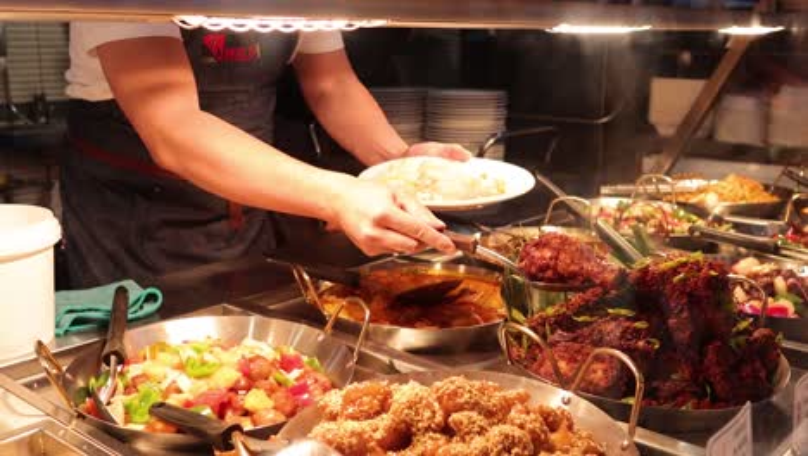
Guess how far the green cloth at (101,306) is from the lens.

~188.3 cm

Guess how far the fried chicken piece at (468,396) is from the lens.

~150.6 cm

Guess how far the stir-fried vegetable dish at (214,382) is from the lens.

~165.8 cm

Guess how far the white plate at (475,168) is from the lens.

~219.8 cm

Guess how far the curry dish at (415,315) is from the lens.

~191.9 cm

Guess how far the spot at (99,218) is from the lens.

~242.9 cm

